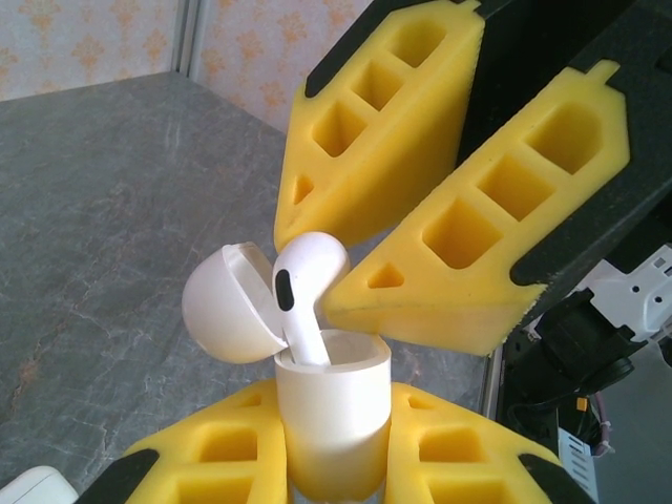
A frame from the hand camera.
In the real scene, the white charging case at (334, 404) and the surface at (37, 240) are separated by 44.1cm, point to point.
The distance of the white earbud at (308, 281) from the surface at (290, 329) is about 0.9cm.
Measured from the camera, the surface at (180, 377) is 35.3cm away.
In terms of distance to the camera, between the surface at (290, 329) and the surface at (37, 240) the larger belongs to the surface at (37, 240).
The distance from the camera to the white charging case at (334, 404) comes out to 6.6cm.
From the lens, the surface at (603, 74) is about 6.7cm away.
